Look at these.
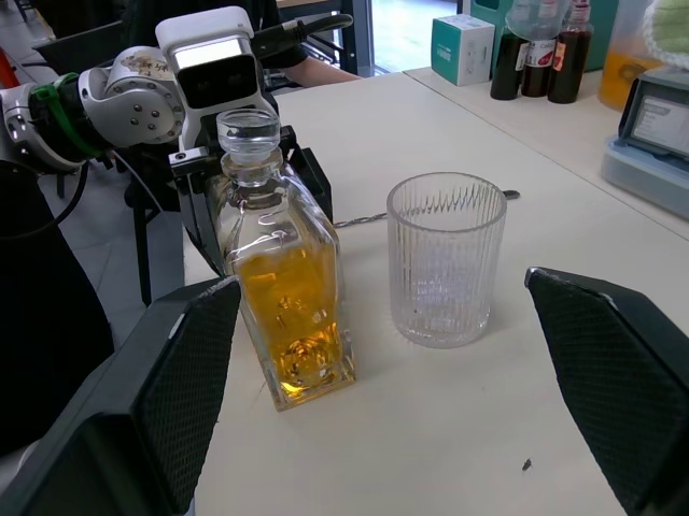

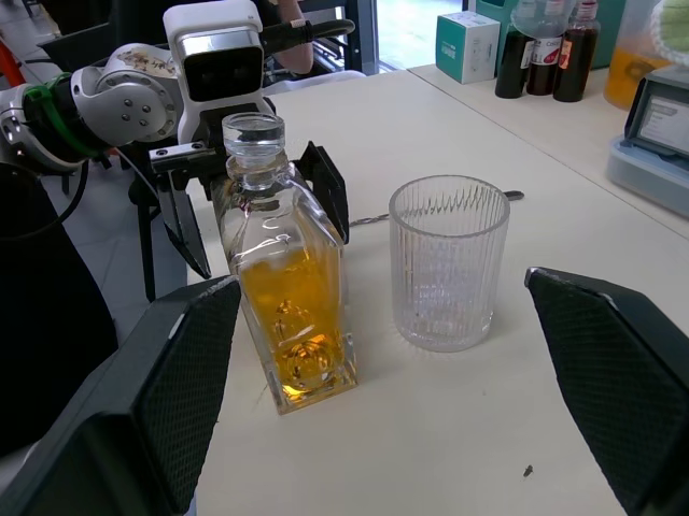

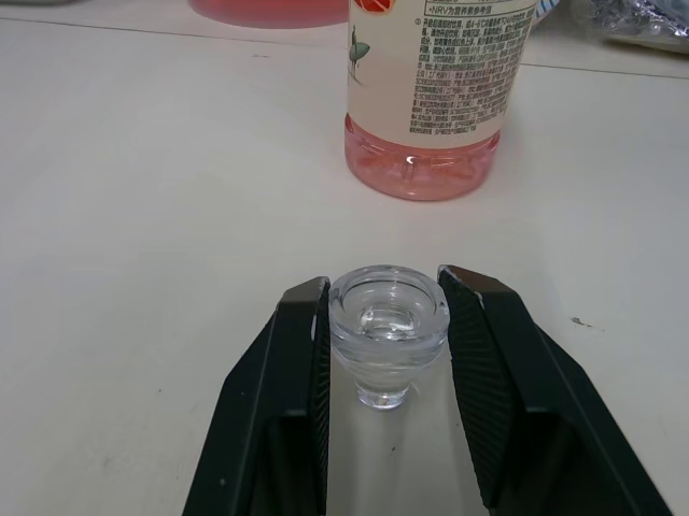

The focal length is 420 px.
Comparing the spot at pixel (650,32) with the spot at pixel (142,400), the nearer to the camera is the spot at pixel (142,400).
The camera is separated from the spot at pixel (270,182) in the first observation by 0.191 metres.
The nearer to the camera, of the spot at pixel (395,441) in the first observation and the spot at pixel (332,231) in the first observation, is the spot at pixel (332,231) in the first observation.
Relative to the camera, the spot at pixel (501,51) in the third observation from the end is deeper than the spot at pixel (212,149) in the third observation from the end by 0.343 metres.
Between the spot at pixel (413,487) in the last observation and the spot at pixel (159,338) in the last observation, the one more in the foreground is the spot at pixel (413,487) in the last observation.
